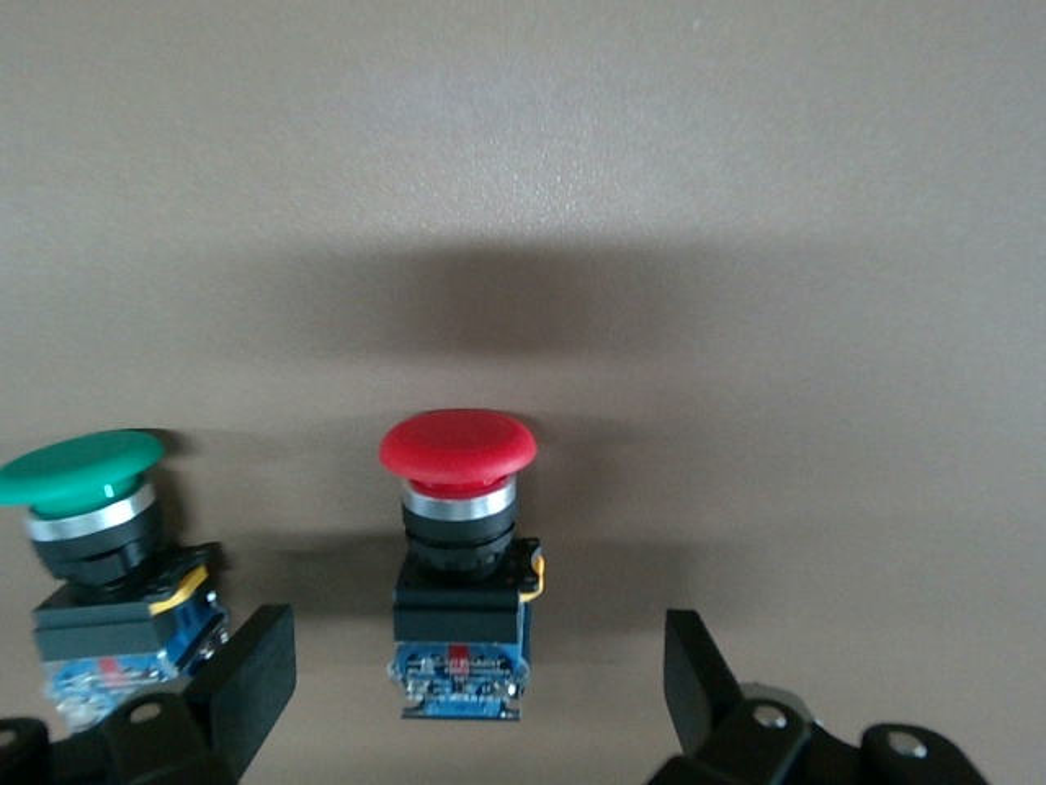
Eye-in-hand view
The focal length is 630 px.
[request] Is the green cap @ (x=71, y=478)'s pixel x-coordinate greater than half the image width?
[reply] no
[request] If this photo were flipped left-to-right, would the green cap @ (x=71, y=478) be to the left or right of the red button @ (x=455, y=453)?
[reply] right
